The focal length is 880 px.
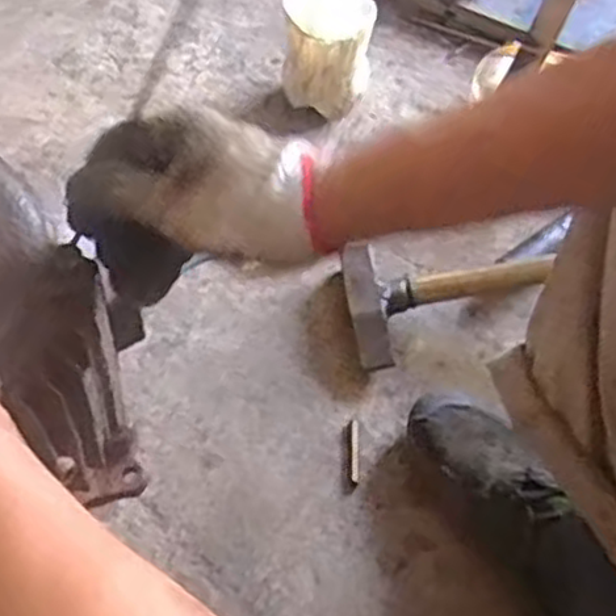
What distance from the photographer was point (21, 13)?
3.287ft

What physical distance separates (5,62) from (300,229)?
0.68 meters

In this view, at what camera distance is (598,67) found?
363mm

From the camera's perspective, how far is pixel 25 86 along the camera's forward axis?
3.093 ft

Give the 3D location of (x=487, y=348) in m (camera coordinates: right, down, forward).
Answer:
(0.163, 0.035, 0.814)

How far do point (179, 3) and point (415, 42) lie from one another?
291 mm

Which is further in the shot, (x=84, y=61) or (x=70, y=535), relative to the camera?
(x=84, y=61)

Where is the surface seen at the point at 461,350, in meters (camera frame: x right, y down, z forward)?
(0.140, 0.037, 0.819)

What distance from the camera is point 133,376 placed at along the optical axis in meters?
0.78

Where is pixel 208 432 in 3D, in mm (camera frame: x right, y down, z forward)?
(-86, 105, 758)

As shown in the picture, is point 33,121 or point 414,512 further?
point 33,121

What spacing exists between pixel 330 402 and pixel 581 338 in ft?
0.86

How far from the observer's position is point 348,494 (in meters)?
0.74

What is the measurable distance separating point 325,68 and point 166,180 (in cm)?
50.5

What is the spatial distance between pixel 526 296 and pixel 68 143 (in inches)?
19.30

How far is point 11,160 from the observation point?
0.89 metres

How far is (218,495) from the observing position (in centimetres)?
73.1

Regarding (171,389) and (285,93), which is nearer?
(171,389)

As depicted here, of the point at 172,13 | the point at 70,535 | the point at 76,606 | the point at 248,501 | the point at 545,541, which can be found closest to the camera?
the point at 76,606

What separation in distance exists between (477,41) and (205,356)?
1.687 feet

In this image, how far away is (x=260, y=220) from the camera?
411 millimetres

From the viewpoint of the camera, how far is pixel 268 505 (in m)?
0.73

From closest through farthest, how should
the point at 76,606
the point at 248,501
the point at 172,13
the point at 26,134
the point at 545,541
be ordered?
1. the point at 76,606
2. the point at 545,541
3. the point at 248,501
4. the point at 26,134
5. the point at 172,13
